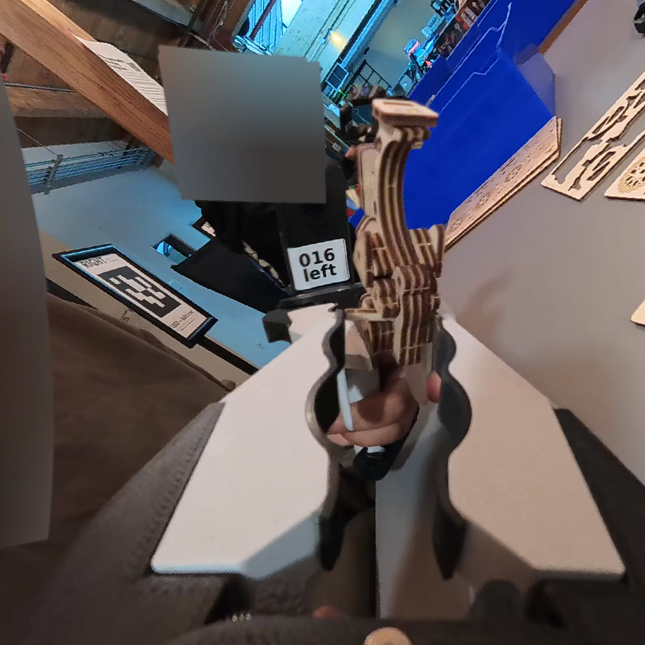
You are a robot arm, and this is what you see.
[request] Estimate the distance from the camera to point (532,499).
[reply] It's 6.6 centimetres away.
[request] Check which of point (405,560) and point (68,146) is farther from the camera.
[reply] Point (68,146), it's more distant.
[request] I'd like the distance from the camera to point (295,592).
[reply] The camera is 6.0 centimetres from point (295,592).
[request] Less than 12 centimetres from the camera: is that where point (549,596) is? Answer yes or no.
[reply] yes
[request] Depth reading at point (199,549)?
[reply] The camera is 6.7 centimetres from point (199,549).
[request] the depth at point (644,586)?
[reply] Estimated at 5.1 centimetres.
[request] Say how far point (68,146) is from point (532,499).
[reply] Around 659.5 centimetres, point to point.
